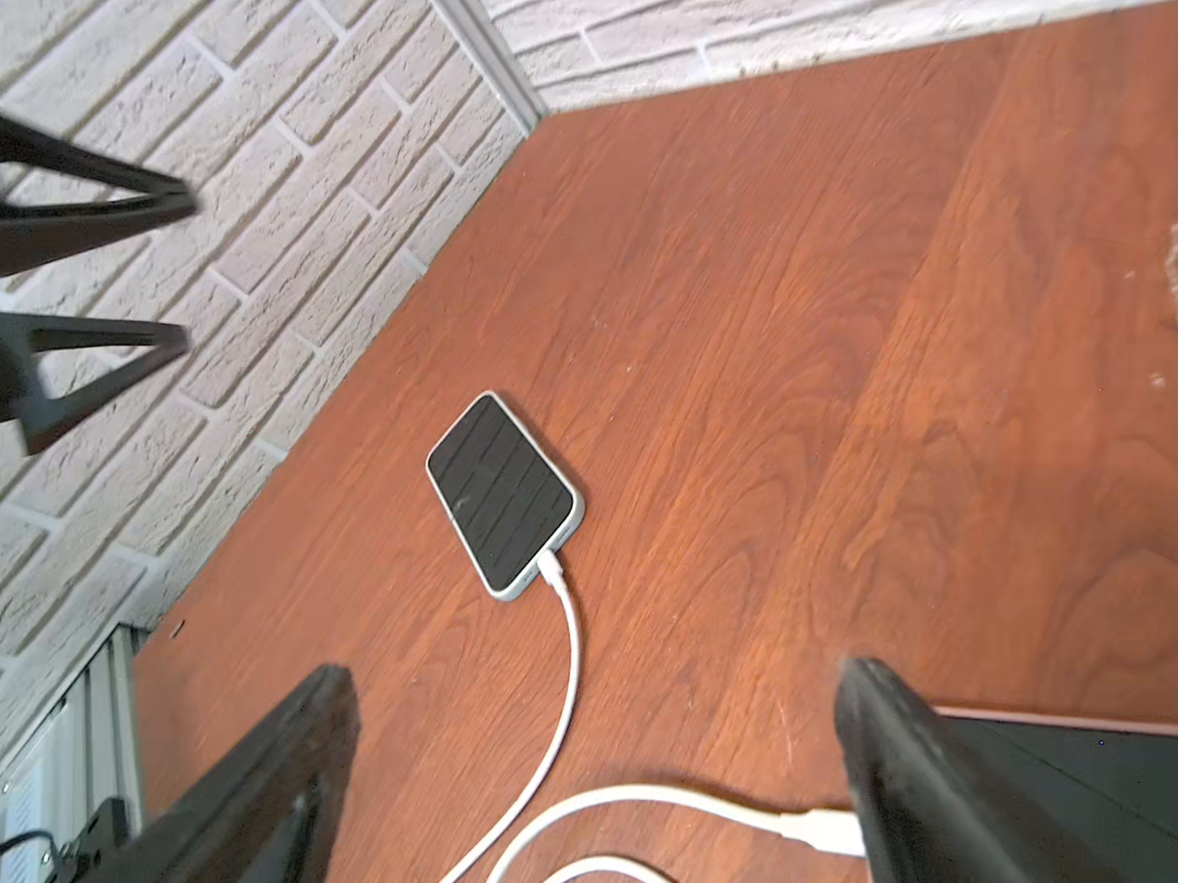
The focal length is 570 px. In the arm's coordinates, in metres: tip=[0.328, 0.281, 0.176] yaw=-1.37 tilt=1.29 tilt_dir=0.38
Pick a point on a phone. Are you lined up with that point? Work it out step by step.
Phone: pixel (513, 504)
Going straight down, the gripper lands at: (859, 839)
Offset right in the image ~ -0.163 m
Offset up in the image ~ 0.170 m
Image right, in the arm's axes = (cos(yaw), sin(yaw)) = (cos(-1.37), sin(-1.37)) = (0.199, -0.980)
Image up, in the arm's axes = (-sin(yaw), cos(yaw)) = (0.980, 0.199)
Move = offset right * image right + offset up * image up = -0.163 * (0.199, -0.980) + 0.170 * (0.980, 0.199) = (0.134, 0.194) m
Target = tip + move = (0.328, 0.281) + (0.134, 0.194) = (0.462, 0.475) m
Length of the move = sqrt(0.134**2 + 0.194**2) = 0.236 m
Lined up (within 0.02 m)? 0.236 >= 0.02, so no
